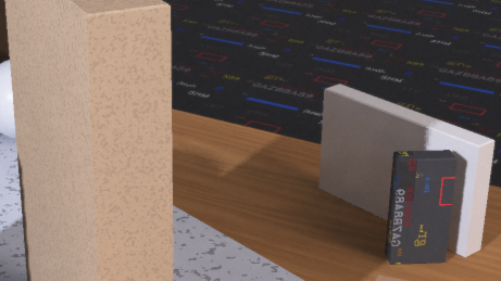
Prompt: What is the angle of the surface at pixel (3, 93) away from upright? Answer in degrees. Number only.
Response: 26

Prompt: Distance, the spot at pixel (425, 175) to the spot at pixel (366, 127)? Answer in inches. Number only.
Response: 2.7

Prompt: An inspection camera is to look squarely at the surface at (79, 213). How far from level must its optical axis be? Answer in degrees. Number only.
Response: 0

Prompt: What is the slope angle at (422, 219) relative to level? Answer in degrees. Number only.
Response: 90

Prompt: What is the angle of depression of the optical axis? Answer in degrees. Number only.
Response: 24

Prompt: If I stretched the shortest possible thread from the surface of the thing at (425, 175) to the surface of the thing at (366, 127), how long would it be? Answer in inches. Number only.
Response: 0.2

